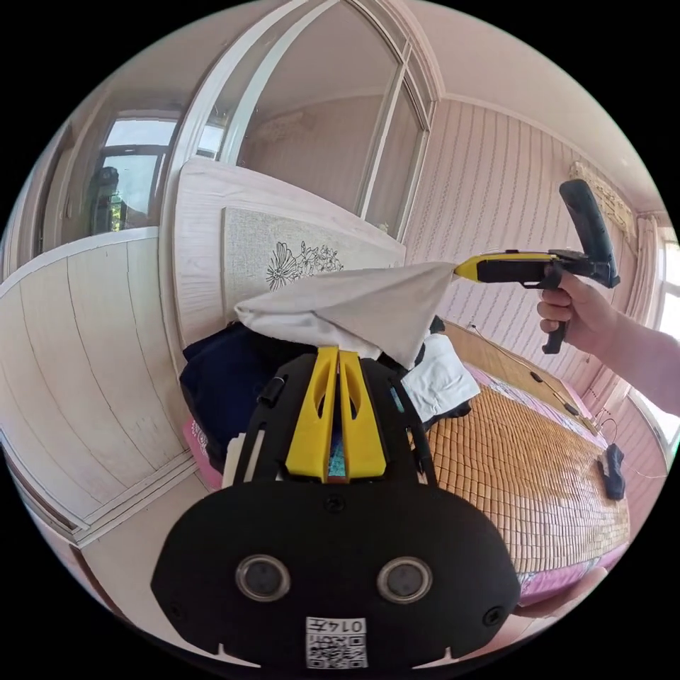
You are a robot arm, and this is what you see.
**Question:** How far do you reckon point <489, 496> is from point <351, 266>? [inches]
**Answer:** 41.9 inches.

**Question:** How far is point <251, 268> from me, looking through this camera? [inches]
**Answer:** 18.8 inches.

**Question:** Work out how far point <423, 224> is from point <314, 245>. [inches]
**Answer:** 65.2 inches.

